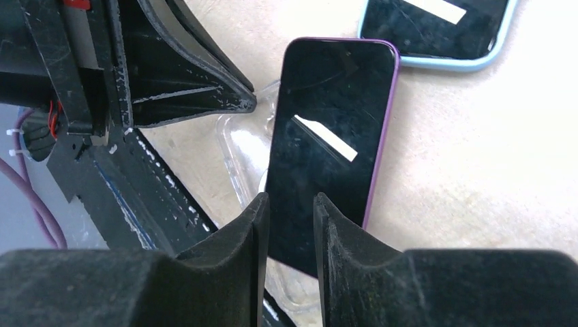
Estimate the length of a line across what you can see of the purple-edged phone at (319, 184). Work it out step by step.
Physical span ≈ 14.4 cm
Endpoints: (305, 272), (344, 39)
Span in pixels = √((344 - 305)² + (272 - 39)²) = 236 px
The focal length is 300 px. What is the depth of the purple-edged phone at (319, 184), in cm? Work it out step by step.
Distance from the camera = focal length × physical span / span in pixels = 300 × 14.4 / 236 = 18.3 cm
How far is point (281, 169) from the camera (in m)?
0.192
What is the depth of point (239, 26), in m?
0.230
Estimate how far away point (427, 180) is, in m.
0.172
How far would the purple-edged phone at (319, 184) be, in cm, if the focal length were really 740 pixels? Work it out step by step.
Distance from the camera = focal length × physical span / span in pixels = 740 × 14.4 / 236 = 45.2 cm
